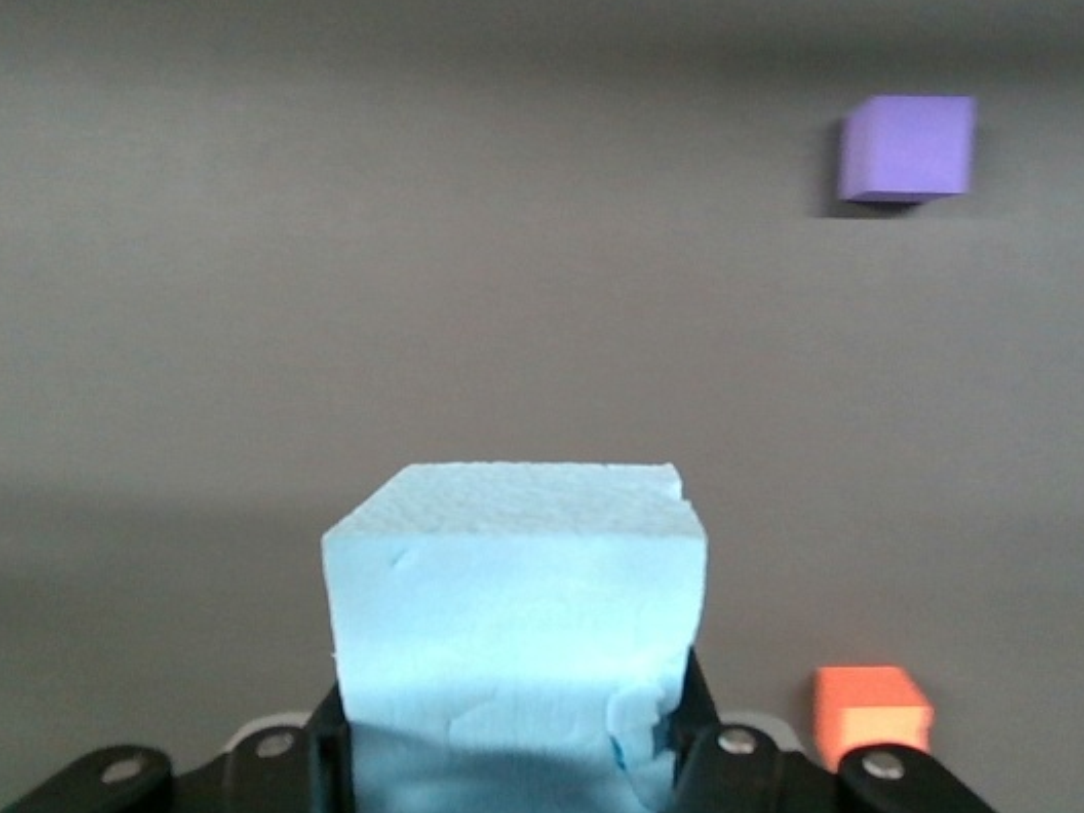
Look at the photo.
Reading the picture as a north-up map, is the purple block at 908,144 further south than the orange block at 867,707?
no

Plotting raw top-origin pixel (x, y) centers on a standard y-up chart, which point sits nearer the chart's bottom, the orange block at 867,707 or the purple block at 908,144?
the purple block

